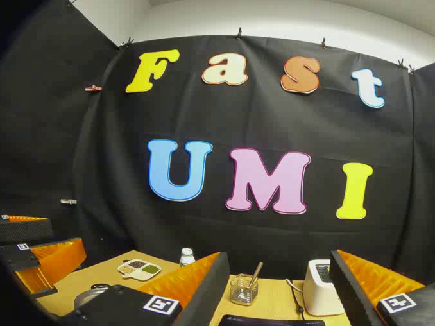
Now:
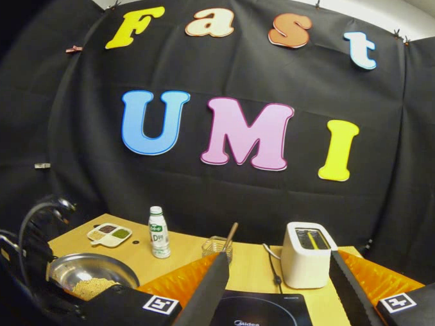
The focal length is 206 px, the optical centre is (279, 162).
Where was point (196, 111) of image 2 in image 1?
[219, 161]
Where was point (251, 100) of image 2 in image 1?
[270, 149]
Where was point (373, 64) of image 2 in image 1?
[381, 102]
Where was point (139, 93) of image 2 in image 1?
[163, 142]
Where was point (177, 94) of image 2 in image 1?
[200, 144]
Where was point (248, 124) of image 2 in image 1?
[268, 173]
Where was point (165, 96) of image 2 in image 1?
[188, 146]
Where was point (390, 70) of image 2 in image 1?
[398, 105]
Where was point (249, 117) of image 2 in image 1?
[269, 166]
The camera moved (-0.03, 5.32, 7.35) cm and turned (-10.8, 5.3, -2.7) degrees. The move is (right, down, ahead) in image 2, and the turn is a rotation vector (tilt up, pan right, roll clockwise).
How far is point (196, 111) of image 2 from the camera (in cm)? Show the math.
In image 1: (219, 161)
Lens distortion: too large to triangulate
Estimated depth ≈ 82.7 cm
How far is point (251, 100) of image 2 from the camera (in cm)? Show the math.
In image 1: (270, 149)
Lens distortion: too large to triangulate
Estimated depth ≈ 87.0 cm
